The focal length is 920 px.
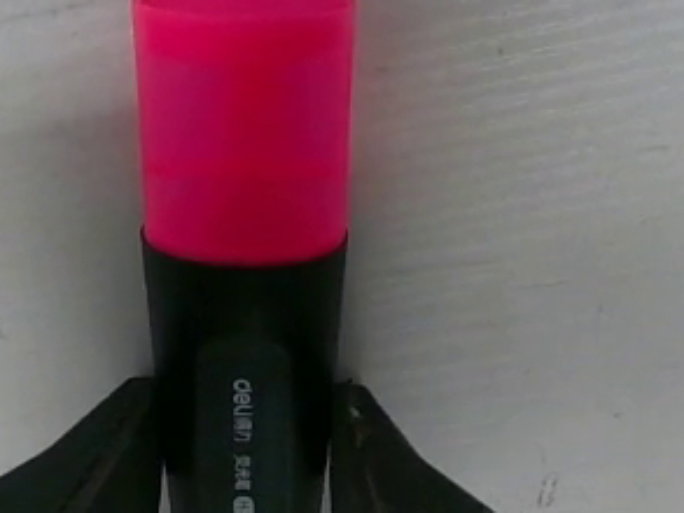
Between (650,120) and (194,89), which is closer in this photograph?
(194,89)

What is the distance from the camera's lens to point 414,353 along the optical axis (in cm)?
14.6

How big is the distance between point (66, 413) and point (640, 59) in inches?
4.06

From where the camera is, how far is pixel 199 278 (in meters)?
0.121

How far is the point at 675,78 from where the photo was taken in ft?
0.411

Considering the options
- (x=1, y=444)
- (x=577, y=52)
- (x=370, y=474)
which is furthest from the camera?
(x=1, y=444)

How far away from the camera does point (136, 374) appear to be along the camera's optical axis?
0.481ft

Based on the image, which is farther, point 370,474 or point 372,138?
point 372,138

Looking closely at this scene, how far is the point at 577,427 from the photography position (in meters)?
0.156

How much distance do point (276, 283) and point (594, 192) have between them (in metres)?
0.048

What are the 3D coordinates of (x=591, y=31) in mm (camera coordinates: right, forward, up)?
(32, 122, 29)

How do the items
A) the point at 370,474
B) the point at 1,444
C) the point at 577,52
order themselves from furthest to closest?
the point at 1,444, the point at 577,52, the point at 370,474

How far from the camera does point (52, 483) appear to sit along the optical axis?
0.096 meters

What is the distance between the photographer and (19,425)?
0.151m

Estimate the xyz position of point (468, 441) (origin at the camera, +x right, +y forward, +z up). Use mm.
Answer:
(21, 157, -32)

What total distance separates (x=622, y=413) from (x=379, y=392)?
0.134 ft

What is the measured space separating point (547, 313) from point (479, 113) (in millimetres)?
36

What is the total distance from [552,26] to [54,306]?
83 millimetres

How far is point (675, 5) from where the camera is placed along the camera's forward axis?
12.0cm

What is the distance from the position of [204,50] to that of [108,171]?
0.031 meters

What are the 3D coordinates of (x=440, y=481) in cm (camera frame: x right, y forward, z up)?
(1.1, 10.0, -2.5)

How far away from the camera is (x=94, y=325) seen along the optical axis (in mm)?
141

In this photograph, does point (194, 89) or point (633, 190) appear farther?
point (633, 190)
